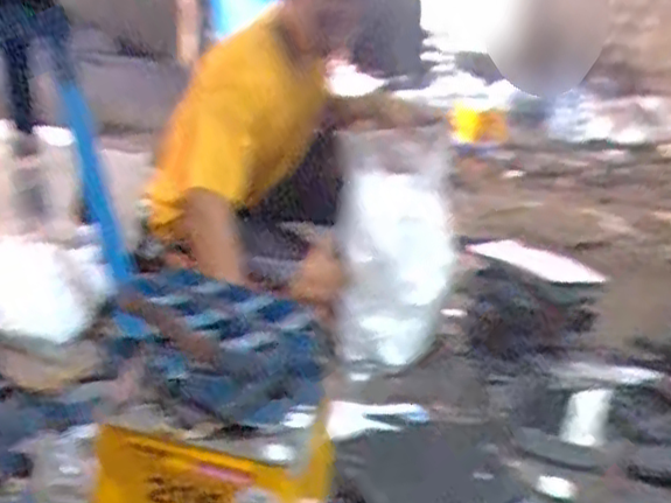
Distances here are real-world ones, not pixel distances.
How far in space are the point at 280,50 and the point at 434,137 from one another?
33.0cm

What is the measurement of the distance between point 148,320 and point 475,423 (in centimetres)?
71.1

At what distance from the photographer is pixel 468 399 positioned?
1.47 meters

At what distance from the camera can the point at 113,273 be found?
153.3 cm

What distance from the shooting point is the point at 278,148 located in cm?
153.1

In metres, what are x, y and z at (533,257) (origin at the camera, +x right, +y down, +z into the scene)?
(0.401, 0.012, 1.562)

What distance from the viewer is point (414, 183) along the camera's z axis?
1456 mm

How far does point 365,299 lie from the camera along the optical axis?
1483 mm

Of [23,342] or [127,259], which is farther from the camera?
[127,259]

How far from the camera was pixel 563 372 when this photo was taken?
5.087 ft

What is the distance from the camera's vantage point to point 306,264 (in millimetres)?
1583

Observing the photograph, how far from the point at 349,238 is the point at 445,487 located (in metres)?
0.48

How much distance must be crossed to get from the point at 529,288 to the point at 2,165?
1.05 meters

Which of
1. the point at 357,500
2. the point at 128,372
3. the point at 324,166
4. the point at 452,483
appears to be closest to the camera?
the point at 128,372

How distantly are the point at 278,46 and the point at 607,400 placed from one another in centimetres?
90.4

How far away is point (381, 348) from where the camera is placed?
4.945 ft

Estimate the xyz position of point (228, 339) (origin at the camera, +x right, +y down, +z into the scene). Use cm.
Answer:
(-12.1, 9.9, 87.0)

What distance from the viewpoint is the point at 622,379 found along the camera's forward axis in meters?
1.55

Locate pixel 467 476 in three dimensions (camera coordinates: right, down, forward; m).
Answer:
(0.215, 0.367, 1.257)

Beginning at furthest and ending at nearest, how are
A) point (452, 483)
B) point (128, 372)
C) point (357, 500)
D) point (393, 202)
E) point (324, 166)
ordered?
point (324, 166) > point (393, 202) > point (452, 483) > point (357, 500) > point (128, 372)

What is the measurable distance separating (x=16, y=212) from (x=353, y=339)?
78.2 centimetres

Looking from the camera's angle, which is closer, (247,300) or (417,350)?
(247,300)

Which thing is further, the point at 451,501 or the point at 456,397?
the point at 456,397
